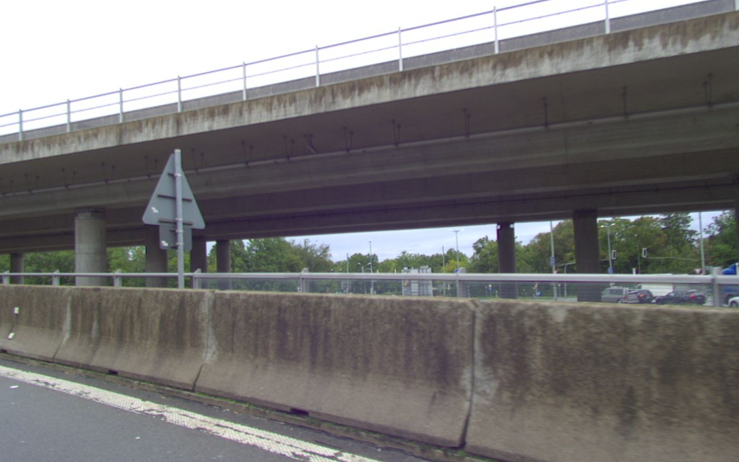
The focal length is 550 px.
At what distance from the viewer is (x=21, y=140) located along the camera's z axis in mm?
20502

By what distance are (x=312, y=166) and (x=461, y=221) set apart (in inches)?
614

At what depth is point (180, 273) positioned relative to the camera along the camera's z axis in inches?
299

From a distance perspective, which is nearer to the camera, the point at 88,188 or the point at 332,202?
the point at 88,188

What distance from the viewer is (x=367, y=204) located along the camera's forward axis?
2542 cm

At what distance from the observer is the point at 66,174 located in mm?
20017

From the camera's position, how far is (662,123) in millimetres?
14630

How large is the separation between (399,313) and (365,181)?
13.7 metres

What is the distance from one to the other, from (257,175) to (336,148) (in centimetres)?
318

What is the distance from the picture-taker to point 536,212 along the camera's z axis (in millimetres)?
30457

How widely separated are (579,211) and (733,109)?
17.2 metres

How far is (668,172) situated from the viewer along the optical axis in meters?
21.2

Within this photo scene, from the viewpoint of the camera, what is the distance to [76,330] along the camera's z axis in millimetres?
6928

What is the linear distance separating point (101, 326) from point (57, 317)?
4.07 feet

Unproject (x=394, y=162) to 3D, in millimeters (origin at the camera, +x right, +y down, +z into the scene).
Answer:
(741, -2061, 17217)

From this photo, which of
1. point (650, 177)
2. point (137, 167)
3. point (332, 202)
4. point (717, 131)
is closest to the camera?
point (717, 131)

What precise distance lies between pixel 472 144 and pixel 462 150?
1.48 meters

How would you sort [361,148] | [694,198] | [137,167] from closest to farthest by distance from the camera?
[361,148] < [137,167] < [694,198]

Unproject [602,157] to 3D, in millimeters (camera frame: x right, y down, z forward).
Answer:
(6414, -1962, 15614)

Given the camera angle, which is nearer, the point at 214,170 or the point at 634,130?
the point at 634,130

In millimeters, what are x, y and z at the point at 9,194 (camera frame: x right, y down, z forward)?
(-15659, -1542, 23099)

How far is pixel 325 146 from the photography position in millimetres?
17503

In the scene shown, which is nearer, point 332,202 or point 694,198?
point 332,202
